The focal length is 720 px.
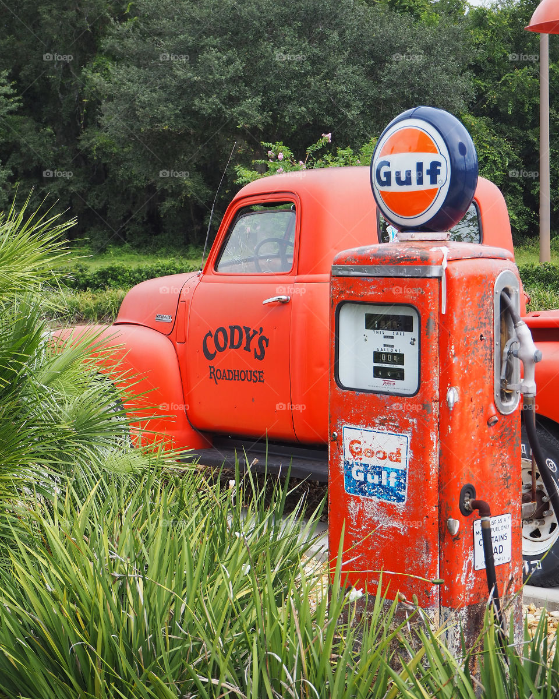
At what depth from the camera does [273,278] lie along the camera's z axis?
4551 mm

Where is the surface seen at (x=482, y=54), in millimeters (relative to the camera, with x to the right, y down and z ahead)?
(8447, -12276, 29984)

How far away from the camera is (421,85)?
25.0m

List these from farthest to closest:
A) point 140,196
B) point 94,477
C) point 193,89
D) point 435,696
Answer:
point 140,196 → point 193,89 → point 94,477 → point 435,696

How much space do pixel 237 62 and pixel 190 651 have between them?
23757 mm

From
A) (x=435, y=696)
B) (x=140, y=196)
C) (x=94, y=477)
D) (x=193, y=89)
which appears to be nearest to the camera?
(x=435, y=696)

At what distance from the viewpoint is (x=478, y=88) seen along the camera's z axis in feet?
98.0

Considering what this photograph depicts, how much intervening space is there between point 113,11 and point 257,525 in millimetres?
33561

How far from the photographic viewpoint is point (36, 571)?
2447 millimetres

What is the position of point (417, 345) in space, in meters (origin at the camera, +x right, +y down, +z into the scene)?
(0.50, -0.02, 2.61)

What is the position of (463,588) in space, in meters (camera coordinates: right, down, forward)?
(0.68, 0.89, 2.68)

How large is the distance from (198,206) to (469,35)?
501 inches

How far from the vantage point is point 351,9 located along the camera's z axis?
2514 centimetres

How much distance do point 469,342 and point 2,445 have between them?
1926mm

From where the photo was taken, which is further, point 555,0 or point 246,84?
point 246,84

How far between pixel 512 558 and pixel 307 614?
42.8 inches

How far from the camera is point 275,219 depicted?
473 cm

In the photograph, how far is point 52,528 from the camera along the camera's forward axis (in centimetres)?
257

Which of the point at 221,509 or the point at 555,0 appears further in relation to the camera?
the point at 555,0

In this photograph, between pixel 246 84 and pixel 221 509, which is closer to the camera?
pixel 221 509

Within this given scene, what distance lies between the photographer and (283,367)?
438cm

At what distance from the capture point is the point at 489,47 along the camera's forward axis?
30266 mm

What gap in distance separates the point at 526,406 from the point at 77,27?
3253 centimetres
